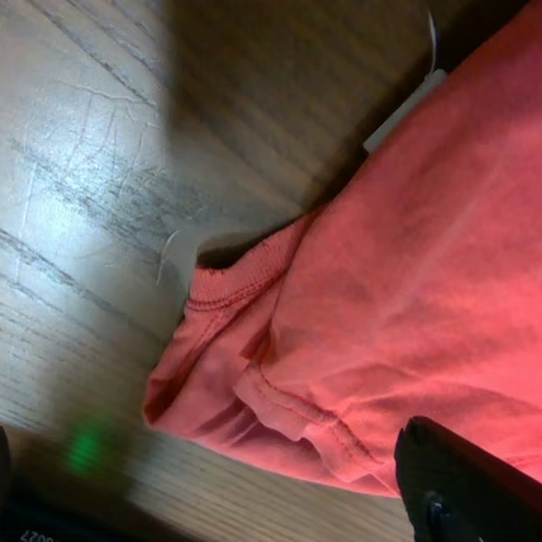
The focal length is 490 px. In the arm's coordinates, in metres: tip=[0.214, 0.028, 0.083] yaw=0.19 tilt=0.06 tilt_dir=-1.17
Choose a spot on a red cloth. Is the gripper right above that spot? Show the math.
Red cloth: at (462, 301)
Going straight down, the gripper lands at: (198, 235)
Gap right in the image: about 0.090 m
Gap up in the image: about -0.013 m
Image right, in the arm's axes = (cos(yaw), sin(yaw)) = (cos(0.19), sin(0.19)) = (0.982, 0.189)
Image up, in the arm's axes = (-sin(yaw), cos(yaw)) = (-0.189, 0.982)
Move = gap right * image right + gap up * image up = 0.090 * (0.982, 0.189) + (-0.013) * (-0.189, 0.982) = (0.091, 0.004) m
Target = tip + move = (0.214, 0.028) + (0.091, 0.004) = (0.305, 0.032) m
Distance to move = sqrt(0.091^2 + 0.004^2) = 0.091 m
Lined up (within 0.02 m)? 0.091 >= 0.02, so no
